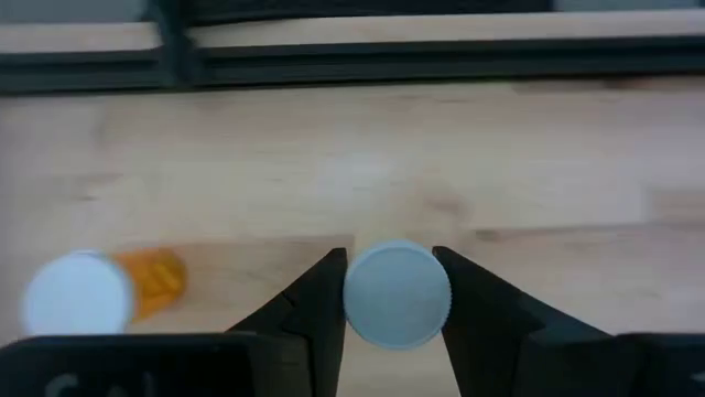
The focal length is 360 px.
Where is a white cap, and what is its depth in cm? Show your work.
Position in the image: (79, 297)
Opposite edges: (25, 293), (132, 293)
Size in the image = 132 - 25 = 107 px
Real size ≈ 4.6 cm
Distance from the camera = focal length · real size / size in the image = 360 · 4.6 / 107 = 15.5 cm
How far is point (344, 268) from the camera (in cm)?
9.1
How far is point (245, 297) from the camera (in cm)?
22.8
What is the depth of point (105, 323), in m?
0.16
